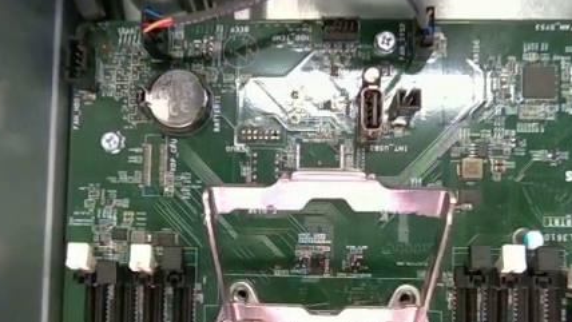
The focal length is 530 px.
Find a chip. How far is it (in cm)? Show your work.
Pixel: (537, 78)
Edge pixels: (523, 82), (556, 82)
Span in pixels = 556 - 523 = 33 px
Actual span ≈ 1.1 cm
Depth = focal length * actual span / span in pixels = 530 * 1.1 / 33 = 17.7 cm
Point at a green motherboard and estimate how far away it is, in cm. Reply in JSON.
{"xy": [568, 144], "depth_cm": 17.8}
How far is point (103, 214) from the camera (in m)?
0.186
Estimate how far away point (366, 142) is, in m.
0.182
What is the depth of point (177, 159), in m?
0.185
